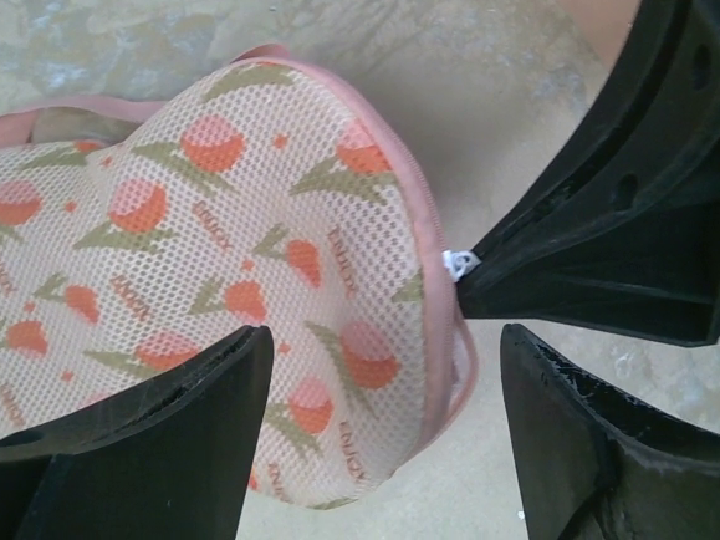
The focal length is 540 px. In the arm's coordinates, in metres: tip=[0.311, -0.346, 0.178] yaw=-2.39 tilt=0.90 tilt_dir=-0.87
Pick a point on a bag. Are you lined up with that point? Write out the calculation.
Bag: pixel (80, 254)
Spot straight below the gripper: (384, 328)
Error right in the image ≈ -0.130 m
Error up in the image ≈ 0.025 m
Image right, in the arm's axes = (cos(yaw), sin(yaw)) = (cos(-2.39), sin(-2.39)) = (-0.731, -0.683)
Image up, in the arm's axes = (-sin(yaw), cos(yaw)) = (0.683, -0.731)
Move = error right × image right + error up × image up = -0.130 × (-0.731, -0.683) + 0.025 × (0.683, -0.731) = (0.112, 0.071) m
Goal = tip + move = (0.311, -0.346) + (0.112, 0.071) = (0.423, -0.275) m
Length of the move = √(0.112² + 0.071²) = 0.133 m
Lined up (within 0.02 m)? 0.133 ≥ 0.02, so no
